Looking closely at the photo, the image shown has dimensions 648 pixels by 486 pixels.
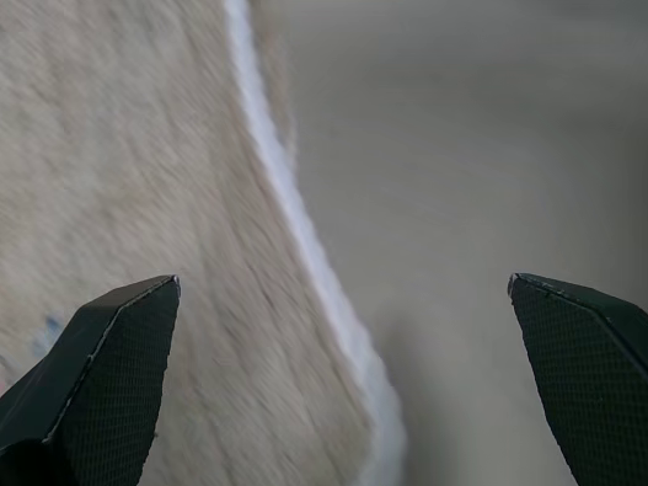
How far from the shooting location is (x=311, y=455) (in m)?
0.120

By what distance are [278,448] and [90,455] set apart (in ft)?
0.218

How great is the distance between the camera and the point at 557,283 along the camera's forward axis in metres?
0.094

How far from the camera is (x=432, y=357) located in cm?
13.9

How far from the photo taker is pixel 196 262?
0.146 meters

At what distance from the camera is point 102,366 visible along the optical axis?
6.6 cm

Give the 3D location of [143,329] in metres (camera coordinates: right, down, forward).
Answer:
(-0.031, 0.015, 0.081)

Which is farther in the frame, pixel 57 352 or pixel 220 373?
pixel 220 373

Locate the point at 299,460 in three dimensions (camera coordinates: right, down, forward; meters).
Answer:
(-0.006, 0.054, 0.119)

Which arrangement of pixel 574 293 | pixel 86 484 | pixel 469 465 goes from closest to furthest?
pixel 86 484, pixel 574 293, pixel 469 465

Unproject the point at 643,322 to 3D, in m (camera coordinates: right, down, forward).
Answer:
(0.047, 0.012, 0.074)

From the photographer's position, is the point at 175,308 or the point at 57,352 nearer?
the point at 57,352

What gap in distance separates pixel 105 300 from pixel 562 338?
79 millimetres

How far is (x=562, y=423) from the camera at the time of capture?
8.4cm

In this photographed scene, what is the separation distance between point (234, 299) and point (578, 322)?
0.304 feet

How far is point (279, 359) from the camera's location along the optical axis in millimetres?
135

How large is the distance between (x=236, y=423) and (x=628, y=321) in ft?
0.300

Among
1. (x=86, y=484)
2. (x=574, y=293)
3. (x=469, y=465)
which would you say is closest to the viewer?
(x=86, y=484)

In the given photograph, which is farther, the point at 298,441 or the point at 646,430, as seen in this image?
the point at 298,441

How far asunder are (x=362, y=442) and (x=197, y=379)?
0.047m

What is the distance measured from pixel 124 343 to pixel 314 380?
6.8 centimetres

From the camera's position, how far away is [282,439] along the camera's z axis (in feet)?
0.399

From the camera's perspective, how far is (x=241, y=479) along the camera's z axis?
11.6 centimetres
